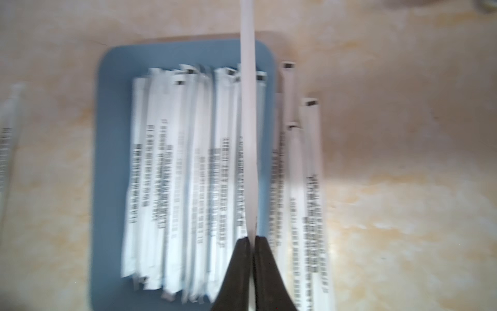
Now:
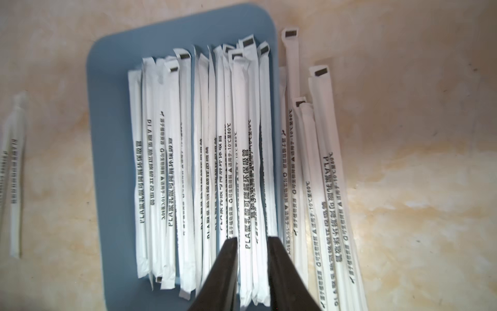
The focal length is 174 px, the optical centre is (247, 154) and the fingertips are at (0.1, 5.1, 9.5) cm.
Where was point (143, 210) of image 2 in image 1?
[135, 210]
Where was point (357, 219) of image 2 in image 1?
[333, 235]
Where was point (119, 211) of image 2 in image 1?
[111, 209]
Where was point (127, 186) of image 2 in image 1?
[121, 185]
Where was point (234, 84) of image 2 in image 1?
[235, 103]
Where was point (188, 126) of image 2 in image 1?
[188, 135]
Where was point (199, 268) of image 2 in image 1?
[188, 271]
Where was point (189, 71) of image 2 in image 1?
[193, 86]
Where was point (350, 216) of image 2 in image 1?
[327, 232]
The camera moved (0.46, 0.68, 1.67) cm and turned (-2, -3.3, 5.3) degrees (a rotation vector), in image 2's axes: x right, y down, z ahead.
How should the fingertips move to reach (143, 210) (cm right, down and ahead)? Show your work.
In image 1: (135, 210)
Lens distortion: small
Corrected for the turn = (135, 210) rotated by (2, 3.3, -5.3) degrees = (155, 211)
Parallax in x = 155 - 143 = 12 px
Pixels from centre = 155 - 247 = -92 px
Depth = (focal length * move right - pixels from centre * move ahead) / parallax = (174 * 0.46 - (-92) * 1.67) / 12 = (80.04 - (-153.64)) / 12 = 233.68 / 12 = 19.5 cm
Right of the camera ~ -11.7 cm
Down from the camera ~ 5.8 cm
Offset = (right, down, depth) - fingertips = (-11.7, 5.8, 19.5) - (0.1, 5.1, 9.5) = (-11.8, 0.7, 10.0) cm
Between the fingers? no
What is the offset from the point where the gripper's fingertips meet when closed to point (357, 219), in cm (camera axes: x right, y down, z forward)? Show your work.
In image 1: (333, 235)
Lens distortion: small
Corrected for the turn = (333, 235) rotated by (2, 3.3, -5.3) degrees = (351, 221)
Parallax in x = 351 - 357 = -6 px, too small to triangulate
Depth ~ 15.7 cm
Right of the camera ~ 9.9 cm
Down from the camera ~ 5.4 cm
Offset = (right, down, depth) - fingertips = (9.9, 5.4, 15.7) - (0.1, 5.1, 9.5) = (9.8, 0.3, 6.2) cm
Between the fingers? no
